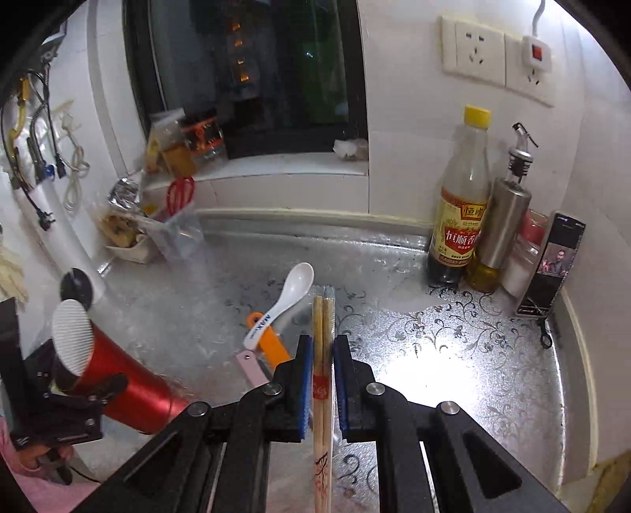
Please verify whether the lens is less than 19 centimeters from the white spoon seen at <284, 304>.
No

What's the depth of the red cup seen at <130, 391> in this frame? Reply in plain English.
It's 17.1 centimeters away.

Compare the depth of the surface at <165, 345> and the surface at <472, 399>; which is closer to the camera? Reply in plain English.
The surface at <472, 399>, I think.

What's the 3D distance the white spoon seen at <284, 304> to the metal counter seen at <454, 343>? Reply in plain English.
About 22.8 centimeters.

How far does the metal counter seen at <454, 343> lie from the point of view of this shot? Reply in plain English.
Maybe 26.3 centimeters.

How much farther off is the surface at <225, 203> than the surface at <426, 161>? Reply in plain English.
That's about 15.6 centimeters.

